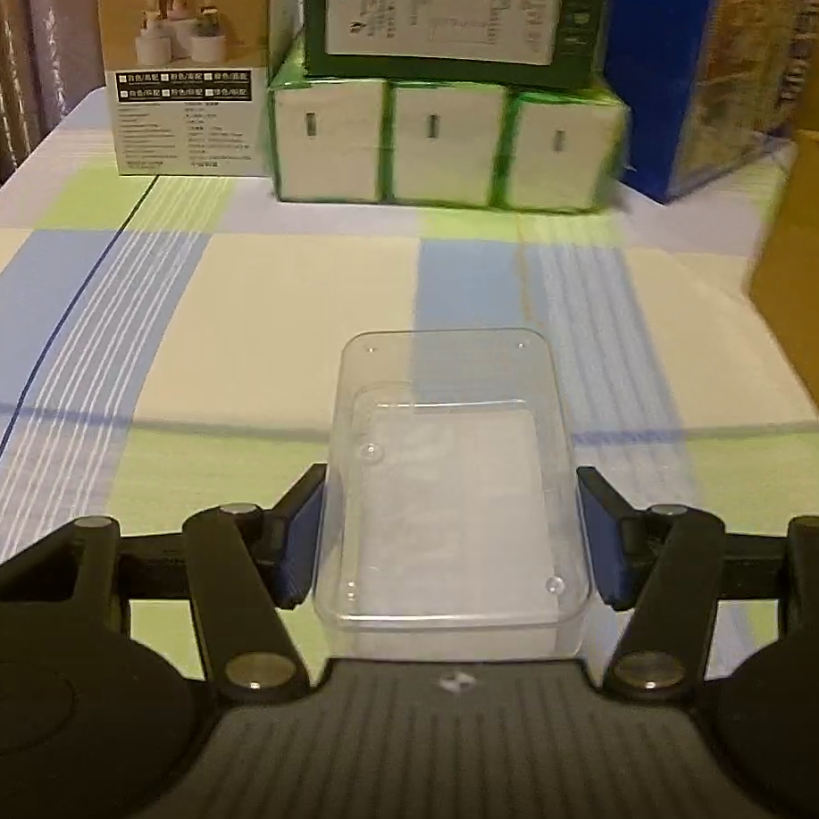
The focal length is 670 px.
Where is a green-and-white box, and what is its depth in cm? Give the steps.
Pixel: (328, 123)
Opposite edges: (269, 119), (385, 121)
Size in pixels = √((385 − 269)² + (121 − 119)²) = 116 px
Physical size ≈ 8.1 cm
Distance from the camera = focal length × physical size ÷ size in pixels = 670 × 8.1 ÷ 116 = 46.8 cm
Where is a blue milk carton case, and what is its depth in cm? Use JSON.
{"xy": [714, 22], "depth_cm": 43.6}
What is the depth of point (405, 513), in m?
0.13
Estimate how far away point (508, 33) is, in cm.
41.5
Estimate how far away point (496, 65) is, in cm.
43.0
